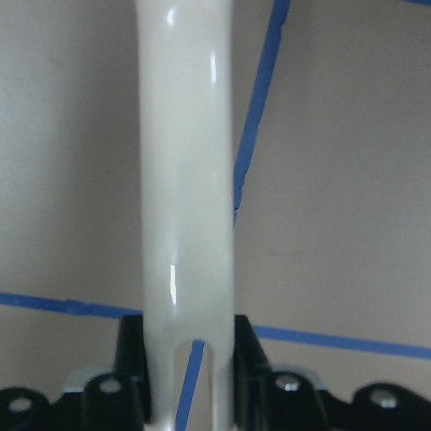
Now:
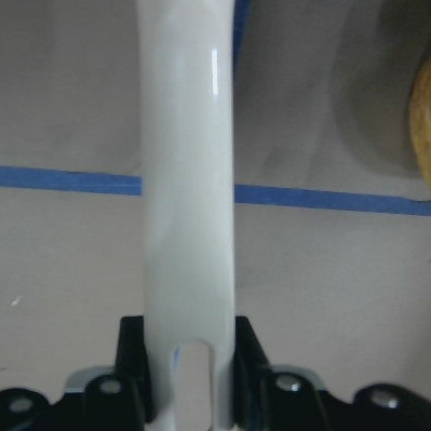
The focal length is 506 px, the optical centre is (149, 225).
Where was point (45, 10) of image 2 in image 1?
out of view
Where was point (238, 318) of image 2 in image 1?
on the gripper
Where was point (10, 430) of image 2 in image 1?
on the gripper
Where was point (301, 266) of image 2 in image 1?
out of view
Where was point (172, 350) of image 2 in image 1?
moved
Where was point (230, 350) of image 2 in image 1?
moved
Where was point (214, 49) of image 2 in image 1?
moved
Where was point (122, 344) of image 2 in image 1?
on the gripper
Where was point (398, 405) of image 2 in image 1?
on the gripper
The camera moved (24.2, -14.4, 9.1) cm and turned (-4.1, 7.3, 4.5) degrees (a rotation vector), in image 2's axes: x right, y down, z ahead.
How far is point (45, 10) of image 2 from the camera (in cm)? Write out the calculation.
Same point in image 1: out of view, so can't triangulate
Depth: about 21.2 cm
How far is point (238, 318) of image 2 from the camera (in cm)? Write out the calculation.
Same point in image 1: it moves with the camera, so can't triangulate
Depth: about 15.0 cm
